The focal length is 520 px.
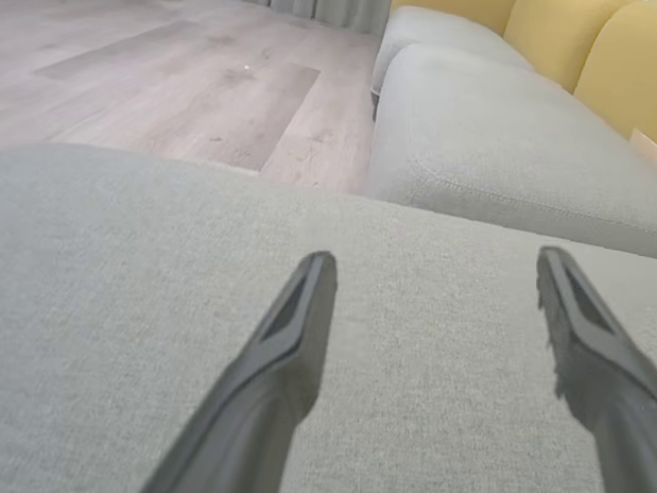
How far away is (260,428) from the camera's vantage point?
0.241ft

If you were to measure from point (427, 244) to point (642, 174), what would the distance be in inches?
24.16

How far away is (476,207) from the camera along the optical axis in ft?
2.223

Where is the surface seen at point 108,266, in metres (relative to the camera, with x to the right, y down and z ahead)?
(-0.129, 0.011, 0.340)

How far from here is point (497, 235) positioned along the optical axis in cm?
48.5

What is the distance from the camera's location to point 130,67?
186.5cm

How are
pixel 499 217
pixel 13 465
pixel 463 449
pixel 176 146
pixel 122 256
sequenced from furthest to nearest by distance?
pixel 176 146 > pixel 499 217 > pixel 122 256 > pixel 463 449 > pixel 13 465

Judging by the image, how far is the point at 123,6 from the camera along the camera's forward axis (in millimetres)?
2657

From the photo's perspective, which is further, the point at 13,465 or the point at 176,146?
the point at 176,146

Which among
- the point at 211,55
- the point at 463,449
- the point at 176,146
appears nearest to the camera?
the point at 463,449

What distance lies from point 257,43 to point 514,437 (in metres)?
2.635

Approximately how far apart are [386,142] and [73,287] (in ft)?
2.188

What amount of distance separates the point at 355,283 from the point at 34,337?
0.176 m

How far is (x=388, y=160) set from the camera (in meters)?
0.829

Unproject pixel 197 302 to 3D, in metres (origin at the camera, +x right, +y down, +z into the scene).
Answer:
(-0.073, 0.032, 0.321)

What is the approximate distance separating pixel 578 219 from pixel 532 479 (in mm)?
522

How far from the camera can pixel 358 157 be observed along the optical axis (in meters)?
1.594

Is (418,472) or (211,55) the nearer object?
(418,472)

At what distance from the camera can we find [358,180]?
1.450m

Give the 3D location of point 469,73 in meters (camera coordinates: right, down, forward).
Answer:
(0.339, -0.421, 1.206)

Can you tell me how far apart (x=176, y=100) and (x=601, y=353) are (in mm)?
1761

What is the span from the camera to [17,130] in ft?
4.319

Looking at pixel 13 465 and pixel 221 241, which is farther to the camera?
pixel 221 241
